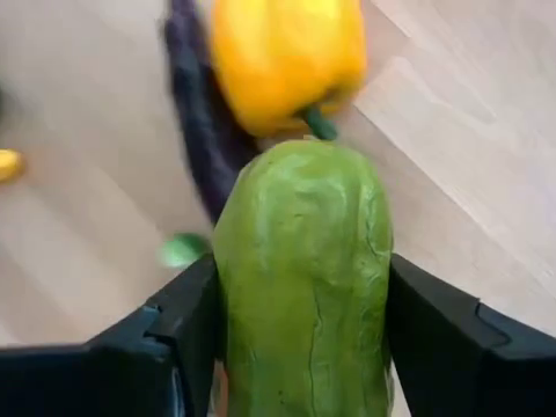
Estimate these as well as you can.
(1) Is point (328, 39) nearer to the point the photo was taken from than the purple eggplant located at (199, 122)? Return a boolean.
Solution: True
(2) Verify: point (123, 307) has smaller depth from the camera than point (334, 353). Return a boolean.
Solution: False
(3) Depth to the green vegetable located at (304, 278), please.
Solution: 8.2 cm.
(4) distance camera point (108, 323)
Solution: 26.0 cm.
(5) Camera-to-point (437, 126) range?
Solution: 21.6 cm.
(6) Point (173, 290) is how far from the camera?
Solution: 7.8 cm.
